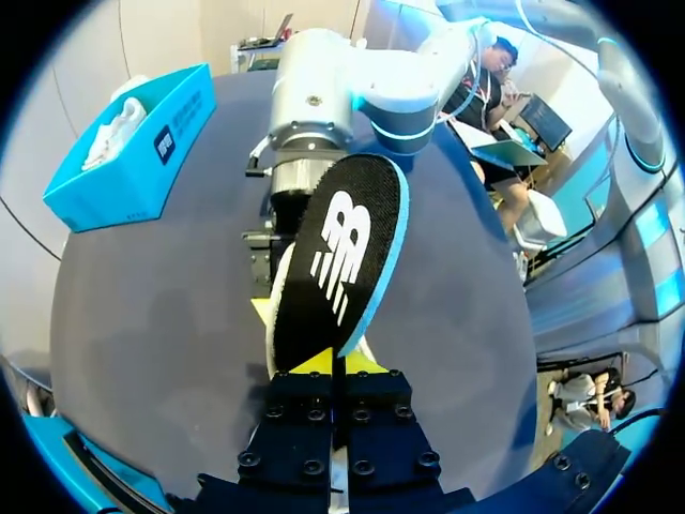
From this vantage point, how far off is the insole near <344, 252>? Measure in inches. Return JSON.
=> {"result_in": 4.2}
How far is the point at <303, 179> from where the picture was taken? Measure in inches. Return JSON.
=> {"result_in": 5.9}
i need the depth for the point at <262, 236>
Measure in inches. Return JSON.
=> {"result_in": 8.4}
